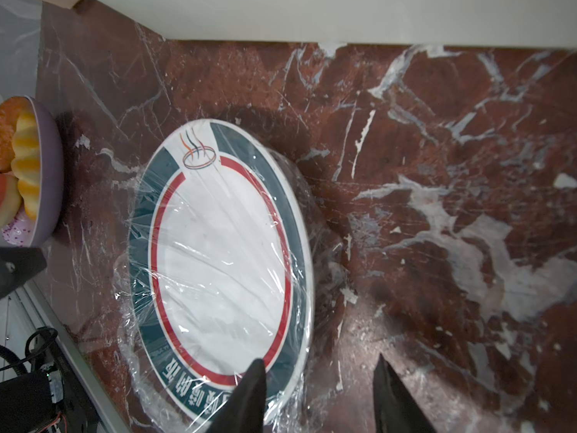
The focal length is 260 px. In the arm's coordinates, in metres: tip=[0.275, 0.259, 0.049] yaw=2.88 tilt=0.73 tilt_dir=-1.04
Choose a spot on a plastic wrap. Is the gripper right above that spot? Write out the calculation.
Plastic wrap: at (229, 269)
Where the gripper would land: (363, 332)
Error right in the picture ≈ -0.090 m
Error up in the picture ≈ 0.023 m
Picture right, in the arm's axes = (cos(yaw), sin(yaw)) = (cos(2.88), sin(2.88)) = (-0.966, 0.259)
Picture up, in the arm's axes = (-sin(yaw), cos(yaw)) = (-0.259, -0.966)
Move = error right * picture right + error up * picture up = -0.090 * (-0.966, 0.259) + 0.023 * (-0.259, -0.966) = (0.081, -0.046) m
Target = tip + move = (0.275, 0.259) + (0.081, -0.046) = (0.356, 0.213) m
Length of the move = sqrt(0.081^2 + (-0.046)^2) = 0.093 m
Lined up (within 0.02 m)? 0.093 >= 0.02, so no
